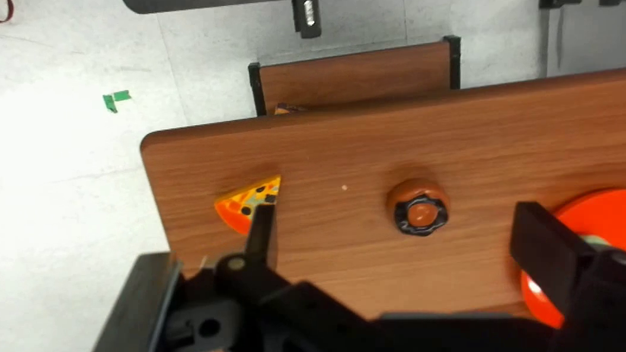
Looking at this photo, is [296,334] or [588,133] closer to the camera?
[296,334]

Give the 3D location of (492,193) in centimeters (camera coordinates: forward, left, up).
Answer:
(43.8, -18.2, -1.8)

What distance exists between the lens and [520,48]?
1.050 meters

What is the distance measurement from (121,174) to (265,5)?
0.602 m

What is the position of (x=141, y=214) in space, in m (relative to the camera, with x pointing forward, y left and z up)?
(1.256, 0.492, -0.110)

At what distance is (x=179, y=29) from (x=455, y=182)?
0.848 m

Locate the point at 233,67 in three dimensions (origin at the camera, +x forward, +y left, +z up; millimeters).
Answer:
(1078, 196, 268)

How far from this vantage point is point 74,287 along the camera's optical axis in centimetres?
136.5

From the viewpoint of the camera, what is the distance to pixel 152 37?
3.451ft

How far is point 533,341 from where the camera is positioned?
0.287ft

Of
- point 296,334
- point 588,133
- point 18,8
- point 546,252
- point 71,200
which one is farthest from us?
point 71,200

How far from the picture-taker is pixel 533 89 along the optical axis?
0.390 meters

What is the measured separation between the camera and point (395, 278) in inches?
19.23

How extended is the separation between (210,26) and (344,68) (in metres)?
0.334

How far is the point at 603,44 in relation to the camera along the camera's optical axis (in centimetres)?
81.3

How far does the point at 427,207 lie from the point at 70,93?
1.026 metres

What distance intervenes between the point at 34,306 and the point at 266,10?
1168mm

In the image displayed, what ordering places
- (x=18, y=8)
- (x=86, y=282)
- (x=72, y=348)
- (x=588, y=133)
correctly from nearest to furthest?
(x=588, y=133) → (x=18, y=8) → (x=86, y=282) → (x=72, y=348)

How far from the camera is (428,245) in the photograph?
470mm

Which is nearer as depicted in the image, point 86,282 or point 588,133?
point 588,133

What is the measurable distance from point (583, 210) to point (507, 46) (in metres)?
0.736

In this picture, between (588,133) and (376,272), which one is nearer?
(588,133)

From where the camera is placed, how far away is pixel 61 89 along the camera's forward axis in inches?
43.37
